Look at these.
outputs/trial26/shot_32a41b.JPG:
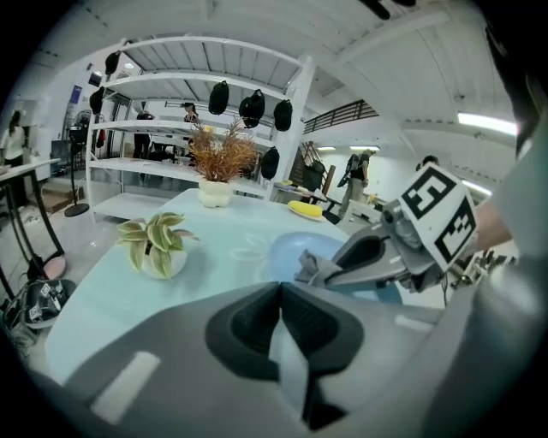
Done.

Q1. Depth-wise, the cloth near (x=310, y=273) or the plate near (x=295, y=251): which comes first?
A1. the cloth

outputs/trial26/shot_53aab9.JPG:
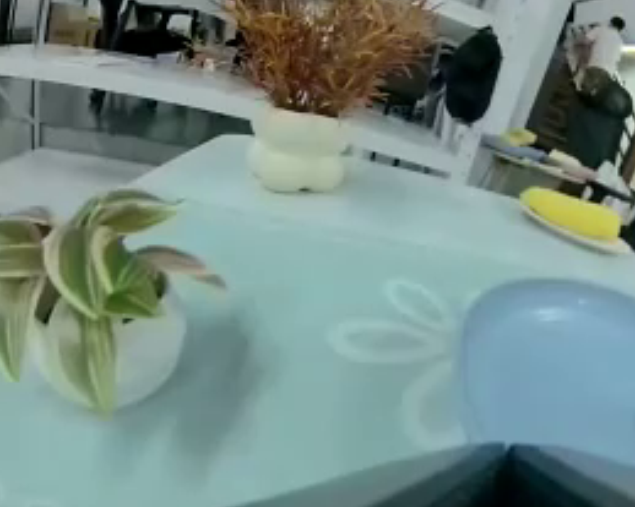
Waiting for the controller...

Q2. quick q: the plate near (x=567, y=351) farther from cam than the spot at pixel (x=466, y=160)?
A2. no

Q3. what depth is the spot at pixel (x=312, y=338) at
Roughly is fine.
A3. 21 cm

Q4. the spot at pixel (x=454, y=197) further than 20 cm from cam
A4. yes

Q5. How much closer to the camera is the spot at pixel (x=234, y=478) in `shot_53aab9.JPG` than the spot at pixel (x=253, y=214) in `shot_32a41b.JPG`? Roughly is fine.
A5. 28 cm

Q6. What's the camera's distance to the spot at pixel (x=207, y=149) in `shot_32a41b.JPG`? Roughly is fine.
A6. 29 cm

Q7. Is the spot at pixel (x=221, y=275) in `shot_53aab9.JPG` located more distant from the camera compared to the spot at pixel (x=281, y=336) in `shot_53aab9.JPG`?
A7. yes

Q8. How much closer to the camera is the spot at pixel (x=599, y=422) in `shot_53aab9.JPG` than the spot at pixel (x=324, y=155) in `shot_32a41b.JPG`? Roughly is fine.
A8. 515 cm

